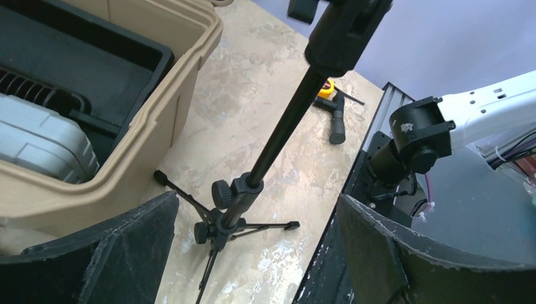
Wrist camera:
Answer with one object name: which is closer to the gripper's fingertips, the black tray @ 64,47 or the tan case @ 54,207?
The tan case
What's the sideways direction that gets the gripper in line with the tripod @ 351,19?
Right
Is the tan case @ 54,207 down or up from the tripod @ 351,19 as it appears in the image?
Down
